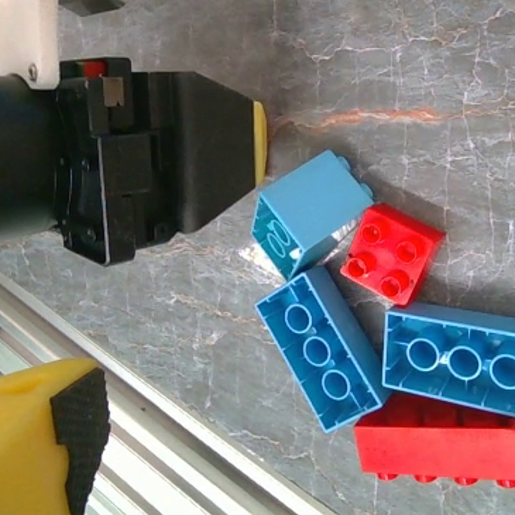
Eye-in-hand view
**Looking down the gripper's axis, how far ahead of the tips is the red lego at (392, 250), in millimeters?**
Around 116 mm forward.

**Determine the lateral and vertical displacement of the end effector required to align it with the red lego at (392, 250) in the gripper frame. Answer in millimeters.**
To line the gripper up with the red lego at (392, 250) in its own frame, it should move 32 mm to the right and 50 mm down.

